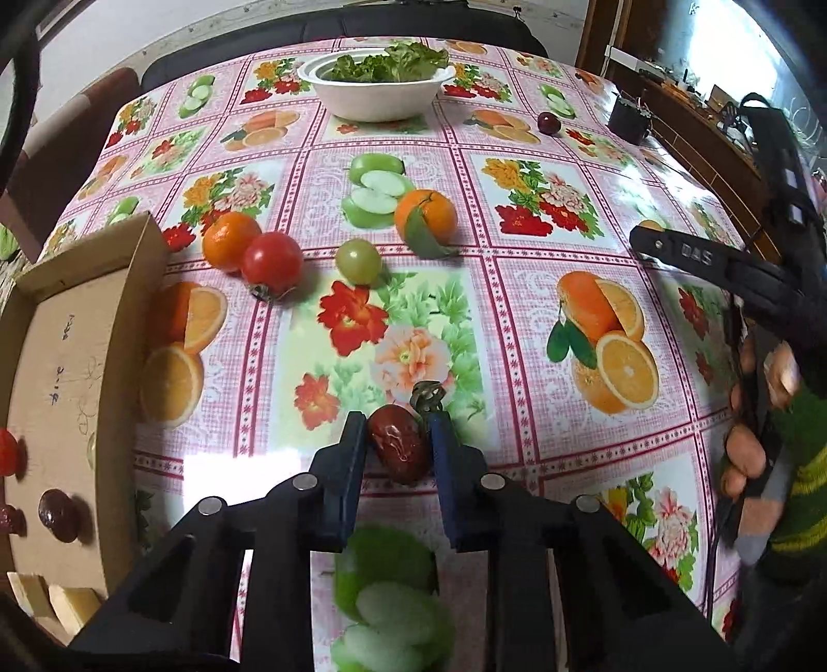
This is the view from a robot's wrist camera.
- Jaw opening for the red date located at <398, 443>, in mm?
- 20 mm.
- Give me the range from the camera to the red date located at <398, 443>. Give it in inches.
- 4.4 in.
